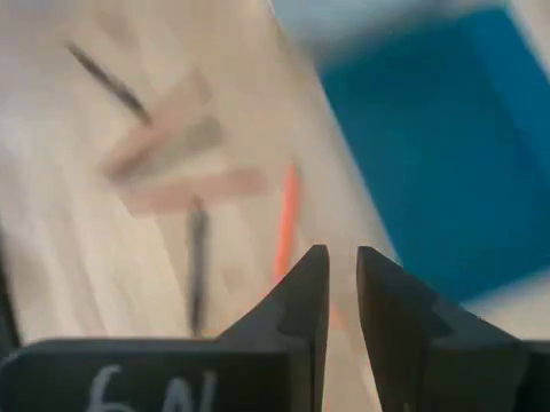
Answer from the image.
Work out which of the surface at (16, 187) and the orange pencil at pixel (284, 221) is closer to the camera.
the orange pencil at pixel (284, 221)

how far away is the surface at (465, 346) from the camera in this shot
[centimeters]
approx. 5.1 cm

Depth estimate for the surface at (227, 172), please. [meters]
approx. 0.403 m

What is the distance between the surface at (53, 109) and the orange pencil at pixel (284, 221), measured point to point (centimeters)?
approx. 30.8 cm

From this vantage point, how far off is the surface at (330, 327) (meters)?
approx. 0.359 m

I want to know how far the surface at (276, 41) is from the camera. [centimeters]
approx. 41.4 cm

